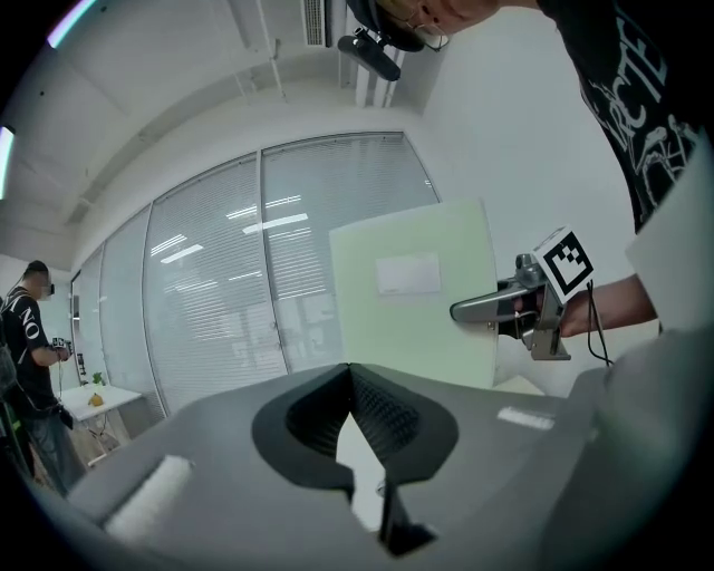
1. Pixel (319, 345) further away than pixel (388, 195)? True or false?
False
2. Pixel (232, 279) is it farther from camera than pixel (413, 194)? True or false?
False
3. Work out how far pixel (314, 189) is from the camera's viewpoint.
The depth is 92.3 centimeters.
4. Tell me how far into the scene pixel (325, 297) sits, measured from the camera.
Maybe 84.9 centimeters.
